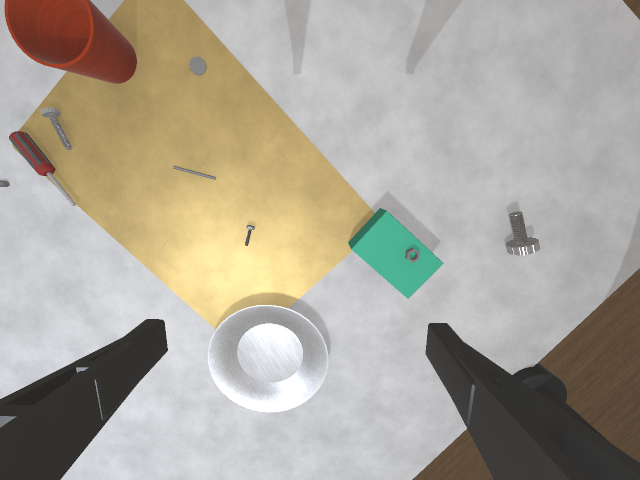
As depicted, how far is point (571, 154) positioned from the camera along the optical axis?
0.39 metres

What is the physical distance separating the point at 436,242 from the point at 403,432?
0.34 m

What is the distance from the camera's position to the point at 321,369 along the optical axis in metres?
0.43

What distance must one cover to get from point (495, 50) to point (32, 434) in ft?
1.66

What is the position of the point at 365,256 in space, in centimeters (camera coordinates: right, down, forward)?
(6.0, 2.2, 36.8)

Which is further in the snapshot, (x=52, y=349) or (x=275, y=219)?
(x=52, y=349)

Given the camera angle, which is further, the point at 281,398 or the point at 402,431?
the point at 402,431

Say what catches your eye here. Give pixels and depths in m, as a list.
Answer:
- box (390, 251): 0.367 m
- bolt (249, 233): 0.396 m
- plate (267, 359): 0.441 m
- cup (68, 37): 0.325 m
- coin (197, 65): 0.357 m
- nut (415, 257): 0.364 m

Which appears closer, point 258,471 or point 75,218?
point 75,218

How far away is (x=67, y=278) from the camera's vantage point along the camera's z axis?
0.42 metres

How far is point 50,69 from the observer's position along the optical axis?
1.181 feet

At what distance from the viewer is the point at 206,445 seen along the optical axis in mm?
480

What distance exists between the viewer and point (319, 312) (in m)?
0.43

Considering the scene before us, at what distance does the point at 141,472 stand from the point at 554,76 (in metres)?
0.90

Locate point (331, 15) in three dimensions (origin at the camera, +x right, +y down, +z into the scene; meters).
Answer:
(0.015, -0.284, 0.350)

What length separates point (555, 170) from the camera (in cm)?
39.0

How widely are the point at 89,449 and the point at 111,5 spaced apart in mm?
684

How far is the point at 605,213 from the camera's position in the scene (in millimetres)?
403
